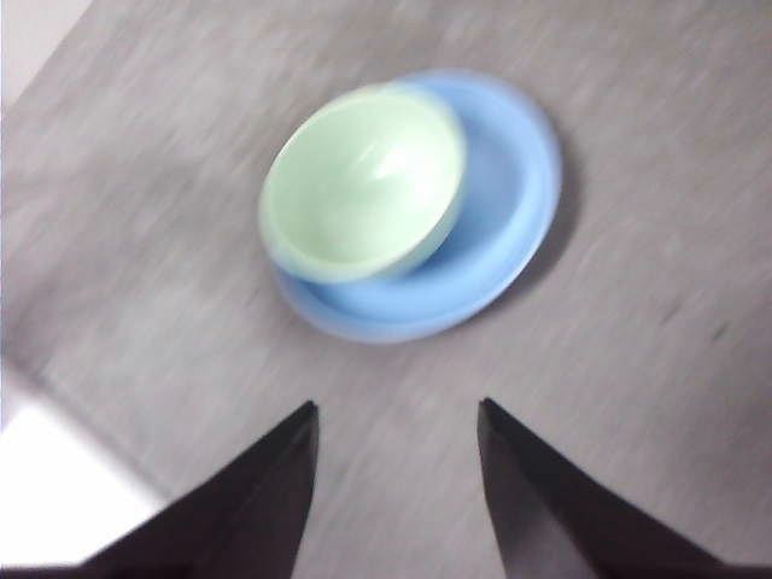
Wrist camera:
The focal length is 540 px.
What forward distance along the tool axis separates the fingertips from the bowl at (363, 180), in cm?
Around 29.9 centimetres forward.
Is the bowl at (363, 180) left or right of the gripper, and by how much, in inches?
Best guess: 0.9 inches left.
